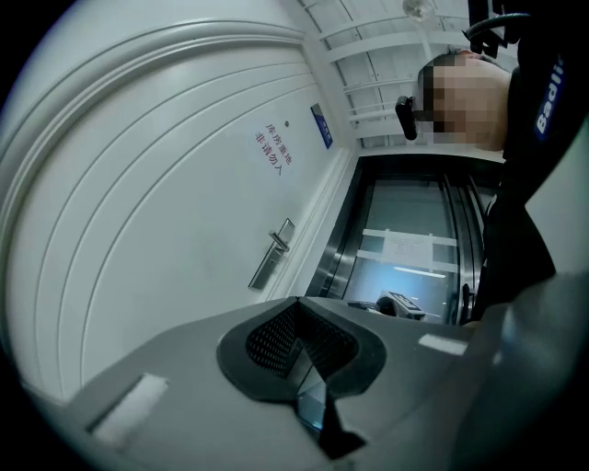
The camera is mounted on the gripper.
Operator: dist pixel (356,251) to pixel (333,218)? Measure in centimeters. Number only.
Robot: 28.0
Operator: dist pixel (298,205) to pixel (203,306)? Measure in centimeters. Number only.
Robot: 56.1
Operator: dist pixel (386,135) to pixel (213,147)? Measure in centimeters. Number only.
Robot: 174.6
